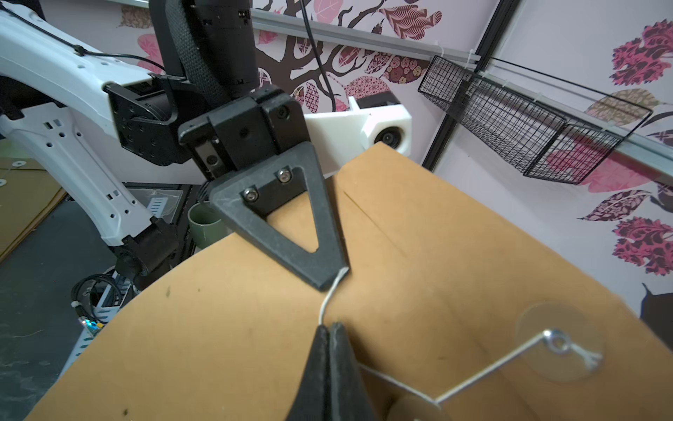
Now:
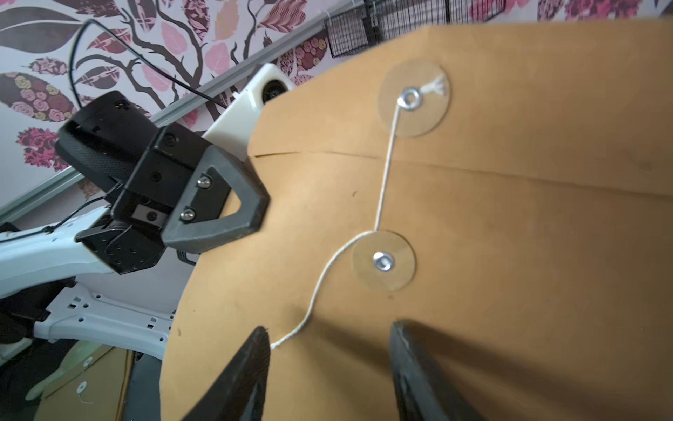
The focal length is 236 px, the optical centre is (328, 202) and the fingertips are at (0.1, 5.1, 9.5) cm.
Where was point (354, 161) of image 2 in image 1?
[459, 330]
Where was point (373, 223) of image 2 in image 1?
[437, 395]
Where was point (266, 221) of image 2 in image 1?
[335, 291]
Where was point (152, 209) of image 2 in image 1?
[215, 153]
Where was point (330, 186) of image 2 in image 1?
[424, 329]
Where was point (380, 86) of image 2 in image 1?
[538, 305]
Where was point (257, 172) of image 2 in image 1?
[339, 214]
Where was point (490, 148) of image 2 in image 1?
out of view
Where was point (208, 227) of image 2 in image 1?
[268, 234]
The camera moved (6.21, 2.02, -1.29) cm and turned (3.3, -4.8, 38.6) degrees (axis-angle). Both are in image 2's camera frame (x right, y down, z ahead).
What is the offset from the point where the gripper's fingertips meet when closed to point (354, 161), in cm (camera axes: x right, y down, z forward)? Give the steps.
Match in image 1: (459, 330)
Lens distortion: small
Corrected for the turn = (459, 330) rotated by (-3.3, 4.8, -38.6) degrees = (550, 228)
Shift in x = 550 − 354 = 196 px
Pixels from centre = 550 − 328 = 222 px
Depth = (focal length × move right − pixels from centre × move ahead) ÷ shift = (236 × 6.21 − 222 × (-1.29)) ÷ 196 = (1465.56 − (-286.38)) ÷ 196 = 1751.94 ÷ 196 = 8.9 cm
Right of the camera = (x − centre x) × depth ÷ focal length = (354 − 328) × 8.9 ÷ 236 = 1.0 cm
Down from the camera = (y − centre y) × depth ÷ focal length = (161 − 202) × 8.9 ÷ 236 = -1.5 cm
Offset = (right, down, depth) − fingertips = (1.0, -1.5, 8.9) − (0.1, 5.1, 9.5) = (0.9, -6.6, -0.6) cm
Between the fingers? no
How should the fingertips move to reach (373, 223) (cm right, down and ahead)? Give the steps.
Match in image 1: (437, 395)
Lens distortion: small
Corrected for the turn = (437, 395) rotated by (-3.3, 4.8, -38.6) degrees = (580, 300)
Shift in x = 580 − 373 = 207 px
Pixels from centre = 580 − 328 = 252 px
Depth = (focal length × move right − pixels from centre × move ahead) ÷ shift = (236 × 6.21 − 252 × (-1.29)) ÷ 207 = (1465.56 − (-325.08)) ÷ 207 = 1790.64 ÷ 207 = 8.7 cm
Right of the camera = (x − centre x) × depth ÷ focal length = (373 − 328) × 8.7 ÷ 236 = 1.7 cm
Down from the camera = (y − centre y) × depth ÷ focal length = (223 − 202) × 8.7 ÷ 236 = 0.8 cm
Offset = (right, down, depth) − fingertips = (1.7, 0.8, 8.7) − (0.1, 5.1, 9.5) = (1.6, -4.3, -0.8) cm
Between the fingers? no
